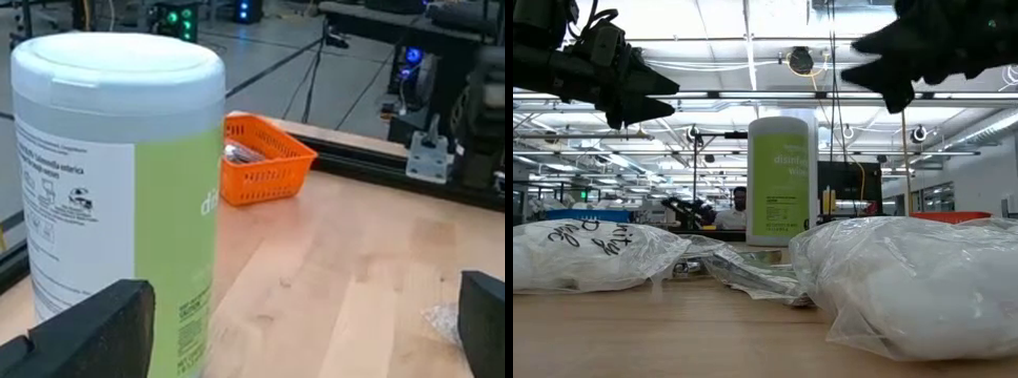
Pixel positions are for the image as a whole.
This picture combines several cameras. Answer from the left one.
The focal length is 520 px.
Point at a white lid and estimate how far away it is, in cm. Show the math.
Location: (118, 61)
Edge pixels: (11, 73), (222, 73)
Size in pixels = 222 - 11 = 211 px
Real size ≈ 9.8 cm
Distance from the camera = focal length × real size / size in pixels = 520 × 9.8 / 211 = 24.2 cm
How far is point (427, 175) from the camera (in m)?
0.658
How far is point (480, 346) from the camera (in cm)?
9.6
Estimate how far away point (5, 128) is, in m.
2.953
